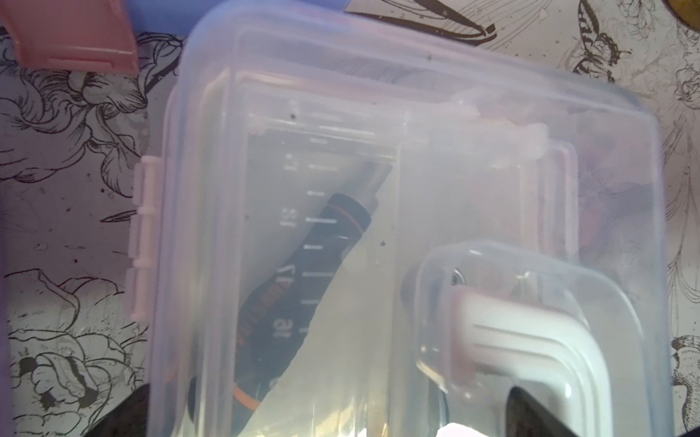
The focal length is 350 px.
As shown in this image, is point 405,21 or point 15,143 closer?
point 15,143

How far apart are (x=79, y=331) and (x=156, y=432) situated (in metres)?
0.099

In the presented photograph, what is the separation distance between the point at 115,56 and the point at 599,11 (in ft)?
1.160

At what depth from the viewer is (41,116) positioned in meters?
0.158

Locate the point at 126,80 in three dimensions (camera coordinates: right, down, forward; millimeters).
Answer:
(-112, -65, 171)

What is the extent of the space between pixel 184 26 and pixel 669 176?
15.32 inches

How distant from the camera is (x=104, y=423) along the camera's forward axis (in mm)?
80

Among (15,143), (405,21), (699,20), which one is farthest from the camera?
(699,20)

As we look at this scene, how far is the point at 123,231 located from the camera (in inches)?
6.58

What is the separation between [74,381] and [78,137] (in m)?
0.106

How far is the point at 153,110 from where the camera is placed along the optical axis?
0.174 meters

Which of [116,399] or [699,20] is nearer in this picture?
[116,399]

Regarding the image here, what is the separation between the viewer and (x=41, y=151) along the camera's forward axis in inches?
6.18

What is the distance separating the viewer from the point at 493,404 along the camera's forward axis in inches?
4.42

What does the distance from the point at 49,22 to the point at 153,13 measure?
0.133ft

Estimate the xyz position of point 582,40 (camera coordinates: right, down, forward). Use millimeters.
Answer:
(185, -133, 285)

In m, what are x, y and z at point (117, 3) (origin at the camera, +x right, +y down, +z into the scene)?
(-0.091, -0.079, 0.132)

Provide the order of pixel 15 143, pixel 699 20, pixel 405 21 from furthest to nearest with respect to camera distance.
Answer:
pixel 699 20 → pixel 405 21 → pixel 15 143

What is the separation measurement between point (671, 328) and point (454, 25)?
291mm

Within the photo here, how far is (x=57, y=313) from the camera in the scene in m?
0.157

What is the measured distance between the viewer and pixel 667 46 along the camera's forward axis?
12.76 inches

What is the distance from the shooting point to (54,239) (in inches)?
6.21
